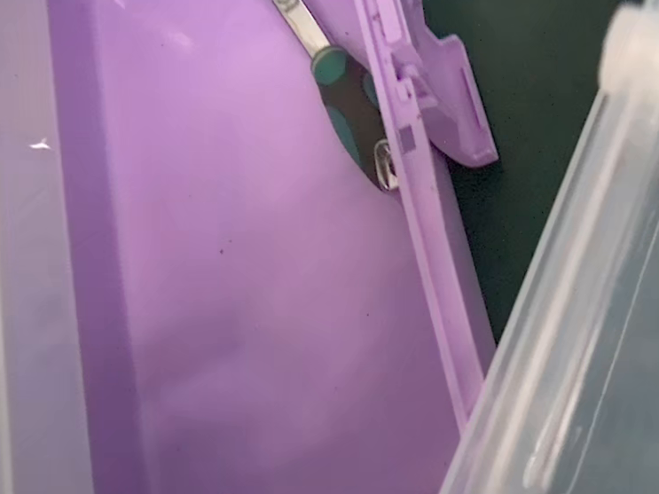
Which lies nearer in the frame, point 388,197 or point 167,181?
point 388,197

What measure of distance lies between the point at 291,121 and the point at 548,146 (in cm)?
10.6

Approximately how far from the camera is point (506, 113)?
215 mm

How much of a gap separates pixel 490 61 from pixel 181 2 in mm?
148

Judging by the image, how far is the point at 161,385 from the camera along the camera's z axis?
0.258 m

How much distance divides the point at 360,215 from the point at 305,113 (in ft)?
0.162

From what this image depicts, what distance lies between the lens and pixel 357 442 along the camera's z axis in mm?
212

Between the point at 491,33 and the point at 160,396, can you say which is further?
the point at 160,396

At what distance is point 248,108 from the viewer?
27.2 centimetres

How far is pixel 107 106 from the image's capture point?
1.012ft

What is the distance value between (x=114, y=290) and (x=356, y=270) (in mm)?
102

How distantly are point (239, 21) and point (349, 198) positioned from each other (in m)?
0.096

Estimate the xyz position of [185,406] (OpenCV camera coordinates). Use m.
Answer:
(-0.050, 0.057, 0.250)

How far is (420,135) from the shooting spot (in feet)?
0.494

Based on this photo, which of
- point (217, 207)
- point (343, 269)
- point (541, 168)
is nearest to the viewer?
point (541, 168)

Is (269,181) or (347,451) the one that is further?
(269,181)

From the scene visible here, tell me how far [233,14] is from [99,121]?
7.2 centimetres

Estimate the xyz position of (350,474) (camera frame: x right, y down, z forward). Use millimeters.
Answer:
(8, 74, 211)

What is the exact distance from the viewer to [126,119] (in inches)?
11.87

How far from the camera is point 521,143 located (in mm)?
209

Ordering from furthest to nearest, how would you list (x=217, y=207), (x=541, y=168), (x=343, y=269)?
(x=217, y=207)
(x=343, y=269)
(x=541, y=168)

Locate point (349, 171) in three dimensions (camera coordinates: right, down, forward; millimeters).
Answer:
(10, -27, 241)

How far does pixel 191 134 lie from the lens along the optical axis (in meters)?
0.283
